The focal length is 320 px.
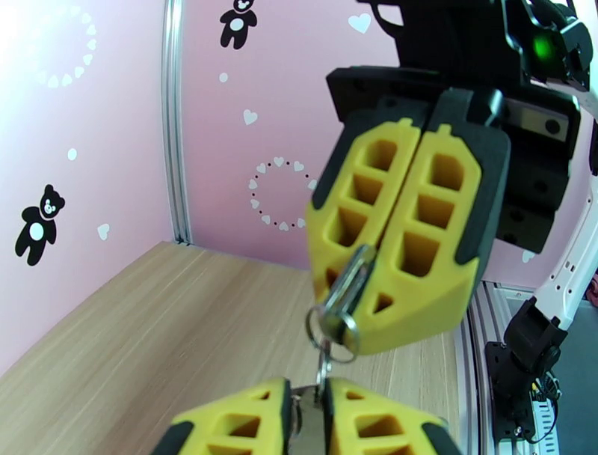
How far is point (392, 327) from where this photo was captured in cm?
7.6

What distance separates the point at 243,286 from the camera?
597 mm

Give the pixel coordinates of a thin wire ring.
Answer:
(332,338)

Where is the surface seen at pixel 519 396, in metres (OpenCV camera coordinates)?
(0.312, 0.235, 0.322)

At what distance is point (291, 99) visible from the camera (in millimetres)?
615

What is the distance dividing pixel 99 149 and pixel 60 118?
4.91 inches

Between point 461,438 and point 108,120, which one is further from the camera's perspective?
point 108,120

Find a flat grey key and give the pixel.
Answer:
[306, 420]

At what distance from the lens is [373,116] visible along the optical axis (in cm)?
10.3

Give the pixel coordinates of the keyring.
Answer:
(349, 281)

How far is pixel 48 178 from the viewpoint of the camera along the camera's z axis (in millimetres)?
409

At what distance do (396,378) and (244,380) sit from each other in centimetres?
21.5

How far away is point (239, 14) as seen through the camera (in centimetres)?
55.9

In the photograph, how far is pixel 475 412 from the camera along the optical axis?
33.0 cm

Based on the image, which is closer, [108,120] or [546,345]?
[546,345]

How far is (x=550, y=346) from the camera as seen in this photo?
10.61 inches

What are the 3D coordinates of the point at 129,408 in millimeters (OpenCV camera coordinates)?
(-238, 234, 320)

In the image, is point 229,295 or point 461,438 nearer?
point 461,438

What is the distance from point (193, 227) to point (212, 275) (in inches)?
9.97

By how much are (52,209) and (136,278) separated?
243 mm
